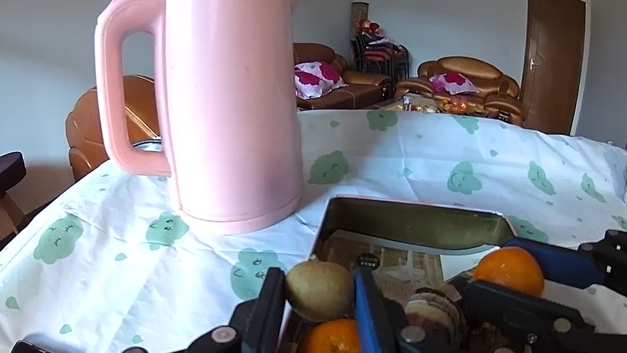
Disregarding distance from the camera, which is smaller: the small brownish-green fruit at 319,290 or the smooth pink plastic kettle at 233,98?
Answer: small brownish-green fruit
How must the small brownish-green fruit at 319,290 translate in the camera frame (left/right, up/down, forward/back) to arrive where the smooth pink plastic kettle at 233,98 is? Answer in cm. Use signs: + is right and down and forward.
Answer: (-6.7, -11.2, +11.9)
